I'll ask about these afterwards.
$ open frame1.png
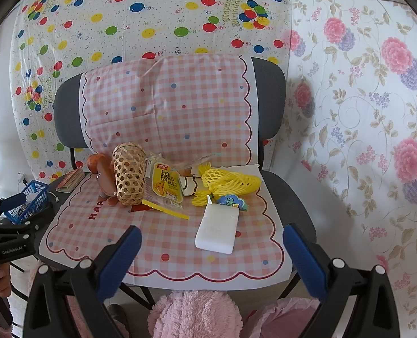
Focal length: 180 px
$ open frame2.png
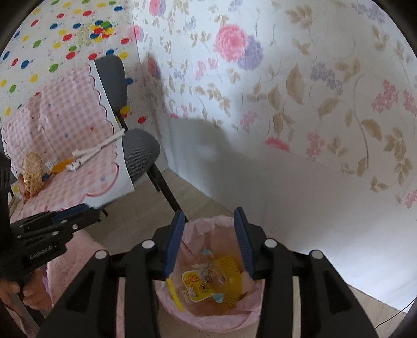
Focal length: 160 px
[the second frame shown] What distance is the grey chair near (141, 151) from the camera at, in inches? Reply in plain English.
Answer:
The grey chair near (141, 151) is at a depth of 13.0 in.
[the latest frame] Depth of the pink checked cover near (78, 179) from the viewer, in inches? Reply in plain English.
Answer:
Looking through the camera, the pink checked cover near (78, 179) is about 11.5 in away.
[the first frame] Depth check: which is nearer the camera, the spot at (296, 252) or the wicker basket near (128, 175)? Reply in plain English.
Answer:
Measured from the camera, the closer of the spot at (296, 252) and the wicker basket near (128, 175) is the spot at (296, 252).
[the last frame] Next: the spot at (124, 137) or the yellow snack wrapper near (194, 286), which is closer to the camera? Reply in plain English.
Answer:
In the comparison between the spot at (124, 137) and the yellow snack wrapper near (194, 286), the closer to the camera is the yellow snack wrapper near (194, 286).
